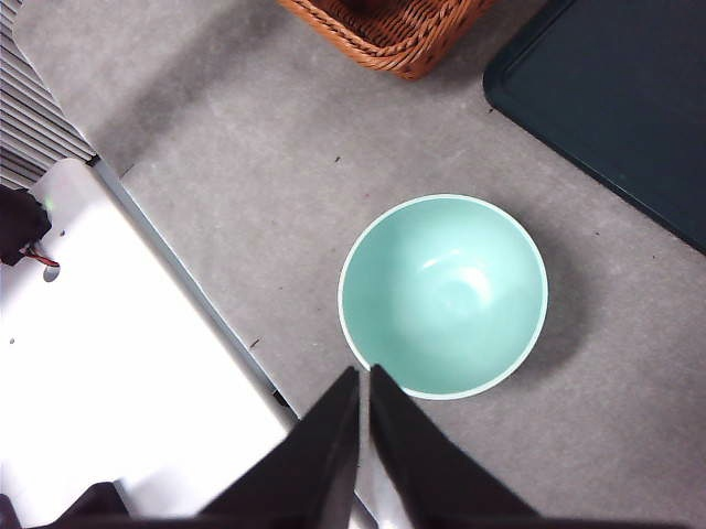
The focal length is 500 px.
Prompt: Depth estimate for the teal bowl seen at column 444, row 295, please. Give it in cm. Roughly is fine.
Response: 33 cm.

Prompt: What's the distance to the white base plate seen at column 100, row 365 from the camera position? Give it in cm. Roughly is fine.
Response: 41 cm.

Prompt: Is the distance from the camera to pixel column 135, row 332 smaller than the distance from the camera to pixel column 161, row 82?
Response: Yep.

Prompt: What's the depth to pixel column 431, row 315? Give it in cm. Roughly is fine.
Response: 33 cm.

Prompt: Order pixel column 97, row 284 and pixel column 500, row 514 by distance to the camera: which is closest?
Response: Pixel column 500, row 514.

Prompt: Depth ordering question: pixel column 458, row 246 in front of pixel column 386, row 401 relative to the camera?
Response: Nope.

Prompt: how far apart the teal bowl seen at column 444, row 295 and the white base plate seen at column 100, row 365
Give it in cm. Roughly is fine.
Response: 29 cm.

